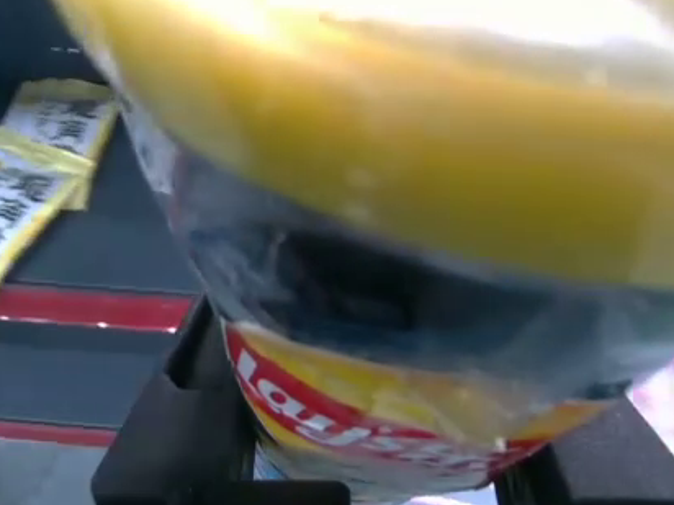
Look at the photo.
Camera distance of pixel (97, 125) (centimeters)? 65 centimeters
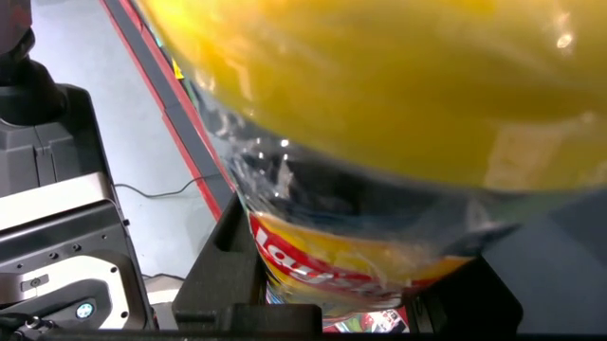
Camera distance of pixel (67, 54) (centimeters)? 166 centimeters
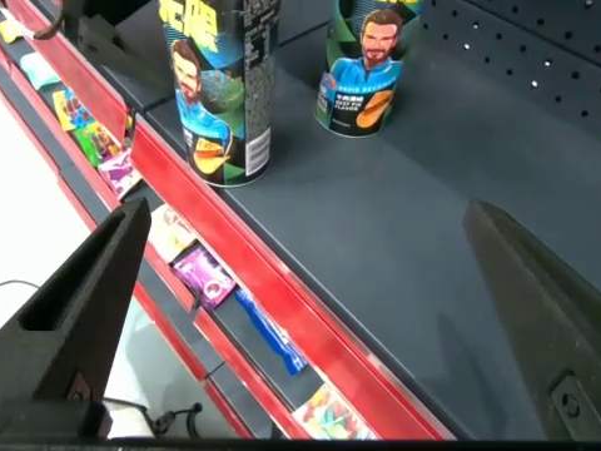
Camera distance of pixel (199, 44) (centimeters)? 20 centimeters
